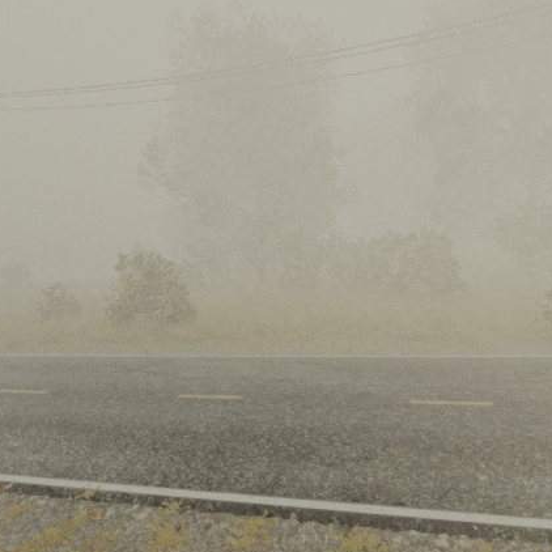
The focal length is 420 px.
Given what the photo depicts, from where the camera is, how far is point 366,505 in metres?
6.09

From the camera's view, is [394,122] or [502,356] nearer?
[502,356]

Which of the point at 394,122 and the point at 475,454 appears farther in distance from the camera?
the point at 394,122

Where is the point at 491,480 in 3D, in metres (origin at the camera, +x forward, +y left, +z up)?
(6.36, -3.50, -3.34)

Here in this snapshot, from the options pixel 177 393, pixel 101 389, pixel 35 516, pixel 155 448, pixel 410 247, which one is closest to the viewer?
pixel 35 516

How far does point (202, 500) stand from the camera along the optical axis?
660 centimetres

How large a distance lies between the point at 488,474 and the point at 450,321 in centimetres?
973

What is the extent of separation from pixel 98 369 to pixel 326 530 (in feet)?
33.5

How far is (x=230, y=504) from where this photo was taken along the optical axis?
6.45 metres

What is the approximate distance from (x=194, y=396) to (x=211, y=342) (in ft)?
19.0

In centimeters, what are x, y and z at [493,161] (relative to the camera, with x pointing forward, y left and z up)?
(2347, -1180, 601)

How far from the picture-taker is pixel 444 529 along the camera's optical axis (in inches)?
219

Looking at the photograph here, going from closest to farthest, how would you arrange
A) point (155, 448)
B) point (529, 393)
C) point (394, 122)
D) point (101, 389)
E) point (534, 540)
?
1. point (534, 540)
2. point (155, 448)
3. point (529, 393)
4. point (101, 389)
5. point (394, 122)

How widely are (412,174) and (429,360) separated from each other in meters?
28.6

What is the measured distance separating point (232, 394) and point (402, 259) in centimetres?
1344

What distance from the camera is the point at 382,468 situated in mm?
6911

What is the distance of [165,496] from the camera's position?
6774 mm

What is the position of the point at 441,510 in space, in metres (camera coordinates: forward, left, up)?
(5.83, -2.49, -3.54)

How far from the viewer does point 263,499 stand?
646 cm

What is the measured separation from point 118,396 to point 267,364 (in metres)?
4.41

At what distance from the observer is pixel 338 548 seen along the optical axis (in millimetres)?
5463

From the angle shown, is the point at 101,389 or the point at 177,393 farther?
the point at 101,389
